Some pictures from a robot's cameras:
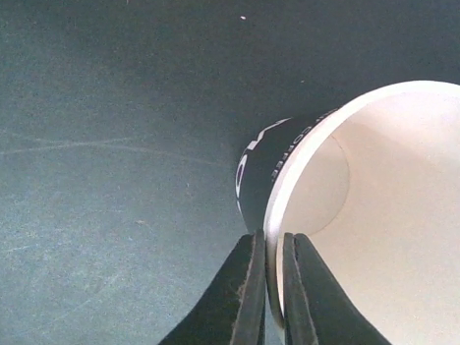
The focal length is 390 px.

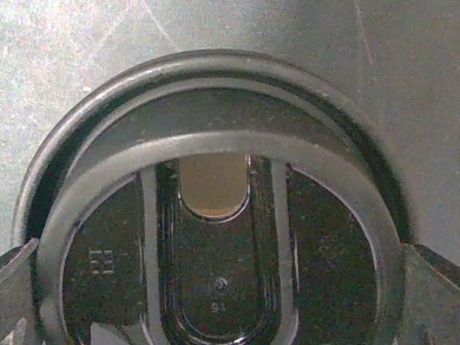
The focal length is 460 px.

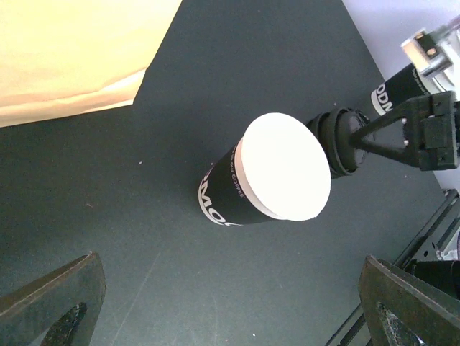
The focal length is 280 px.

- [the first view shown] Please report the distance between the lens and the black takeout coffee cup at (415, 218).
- 14.2 centimetres.
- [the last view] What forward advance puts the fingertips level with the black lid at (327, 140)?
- It's 25.2 centimetres.
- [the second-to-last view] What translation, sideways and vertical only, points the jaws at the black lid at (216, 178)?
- Go 0.1 centimetres left and 1.7 centimetres up.
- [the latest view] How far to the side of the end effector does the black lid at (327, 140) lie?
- 11.1 centimetres right, roughly.
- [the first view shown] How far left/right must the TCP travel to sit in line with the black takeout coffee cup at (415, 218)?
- 5.3 centimetres right, more or less.
